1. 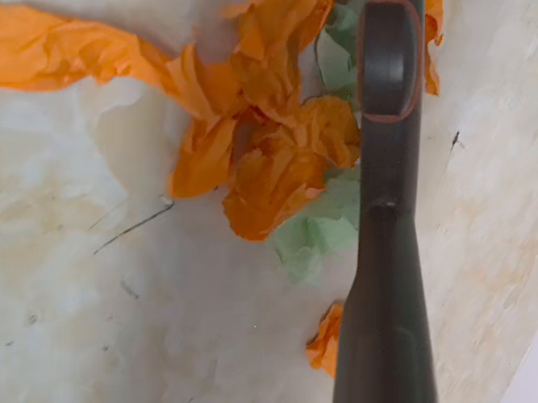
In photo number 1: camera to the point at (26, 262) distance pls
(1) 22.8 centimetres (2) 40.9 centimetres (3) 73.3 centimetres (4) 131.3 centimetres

1

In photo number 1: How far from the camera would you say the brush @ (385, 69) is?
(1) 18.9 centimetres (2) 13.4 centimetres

2

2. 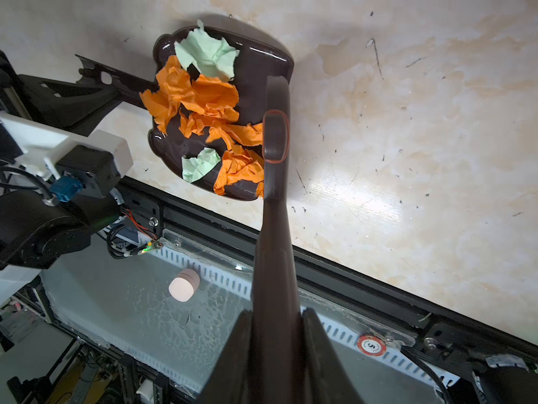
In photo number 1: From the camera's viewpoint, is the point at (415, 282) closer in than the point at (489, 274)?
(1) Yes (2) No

1

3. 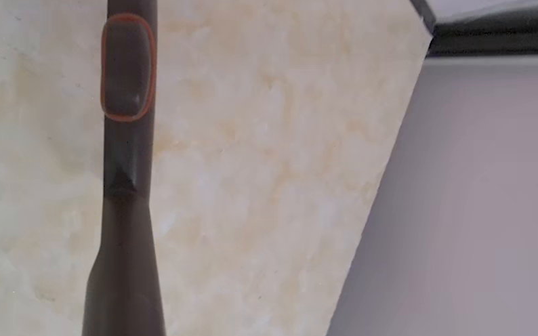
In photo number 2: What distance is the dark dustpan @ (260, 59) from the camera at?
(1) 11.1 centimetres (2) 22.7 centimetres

2

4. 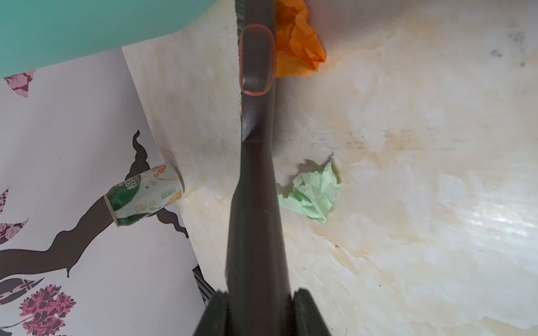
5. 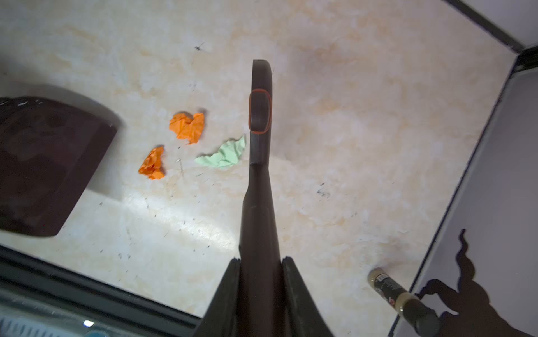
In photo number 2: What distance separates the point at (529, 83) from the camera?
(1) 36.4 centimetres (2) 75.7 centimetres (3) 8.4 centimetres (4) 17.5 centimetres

4

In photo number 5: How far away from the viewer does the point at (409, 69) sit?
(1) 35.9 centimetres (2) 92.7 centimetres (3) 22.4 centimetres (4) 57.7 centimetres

1

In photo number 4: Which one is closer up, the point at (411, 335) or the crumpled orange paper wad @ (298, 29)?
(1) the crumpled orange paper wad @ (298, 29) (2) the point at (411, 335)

1

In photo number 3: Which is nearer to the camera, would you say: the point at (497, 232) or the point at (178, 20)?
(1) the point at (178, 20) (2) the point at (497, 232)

1

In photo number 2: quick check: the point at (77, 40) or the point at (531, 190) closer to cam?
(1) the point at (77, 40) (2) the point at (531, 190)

2

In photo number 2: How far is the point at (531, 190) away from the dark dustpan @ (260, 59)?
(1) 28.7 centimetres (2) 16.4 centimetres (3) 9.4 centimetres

1

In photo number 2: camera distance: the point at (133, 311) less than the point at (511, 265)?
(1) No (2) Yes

1

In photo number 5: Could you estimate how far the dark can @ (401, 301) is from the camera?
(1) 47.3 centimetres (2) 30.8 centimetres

2

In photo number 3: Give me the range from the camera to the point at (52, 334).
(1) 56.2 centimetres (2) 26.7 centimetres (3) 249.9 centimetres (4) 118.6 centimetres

2

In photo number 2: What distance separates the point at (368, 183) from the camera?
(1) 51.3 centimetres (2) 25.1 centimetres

2

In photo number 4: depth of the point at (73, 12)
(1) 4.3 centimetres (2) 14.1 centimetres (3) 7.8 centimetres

2

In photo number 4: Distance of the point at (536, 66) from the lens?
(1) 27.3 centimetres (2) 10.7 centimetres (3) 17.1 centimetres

2

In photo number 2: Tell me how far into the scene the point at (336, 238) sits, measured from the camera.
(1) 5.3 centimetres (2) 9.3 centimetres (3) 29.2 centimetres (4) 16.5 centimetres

3

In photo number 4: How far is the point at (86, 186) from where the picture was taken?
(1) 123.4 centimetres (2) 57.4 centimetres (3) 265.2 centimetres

2

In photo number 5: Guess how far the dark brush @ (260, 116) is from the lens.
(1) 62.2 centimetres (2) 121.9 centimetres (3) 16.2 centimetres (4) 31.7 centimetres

3

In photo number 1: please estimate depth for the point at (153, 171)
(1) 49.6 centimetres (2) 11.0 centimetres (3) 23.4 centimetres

3

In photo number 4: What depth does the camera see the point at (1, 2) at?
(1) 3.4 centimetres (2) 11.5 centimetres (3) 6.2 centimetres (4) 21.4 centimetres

2

